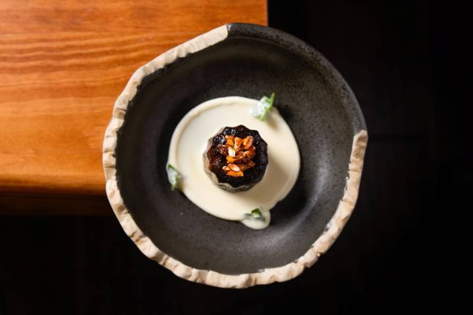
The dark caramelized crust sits 21.6 inches from the camera.
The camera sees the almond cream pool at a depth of 23.1 inches.
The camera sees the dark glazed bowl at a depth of 23.3 inches.
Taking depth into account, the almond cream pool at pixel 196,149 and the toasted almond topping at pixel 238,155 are 2.2 inches apart.
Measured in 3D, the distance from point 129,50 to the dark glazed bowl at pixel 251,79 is 4.1 inches.
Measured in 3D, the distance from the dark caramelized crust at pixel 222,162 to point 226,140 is 0.7 inches.
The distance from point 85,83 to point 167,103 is 2.7 inches.
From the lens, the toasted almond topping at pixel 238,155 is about 21.4 inches away.
